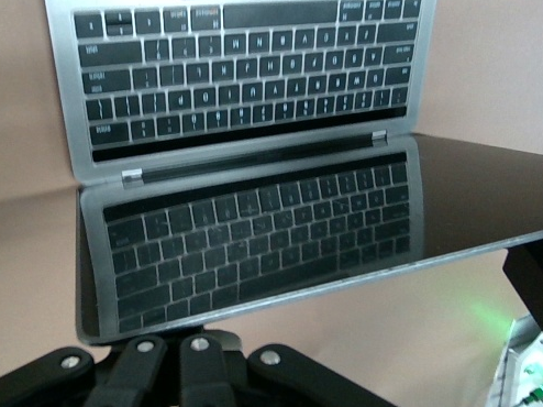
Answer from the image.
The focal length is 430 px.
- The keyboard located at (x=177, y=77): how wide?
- roughly 0.10 meters
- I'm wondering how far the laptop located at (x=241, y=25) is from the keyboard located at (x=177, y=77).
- roughly 0.06 meters
